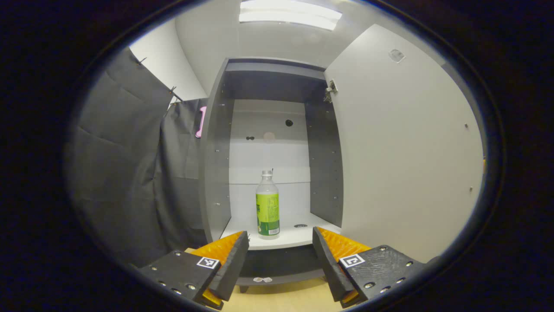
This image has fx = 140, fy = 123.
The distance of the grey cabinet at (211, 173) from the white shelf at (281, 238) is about 289 millimeters.
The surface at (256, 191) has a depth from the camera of 363 millimeters.
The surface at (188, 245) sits 647 millimeters from the camera.
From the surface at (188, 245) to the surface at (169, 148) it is 864 millimeters.
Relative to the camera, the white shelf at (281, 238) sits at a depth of 336 millimeters.
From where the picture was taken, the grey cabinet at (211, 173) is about 319 millimeters away.
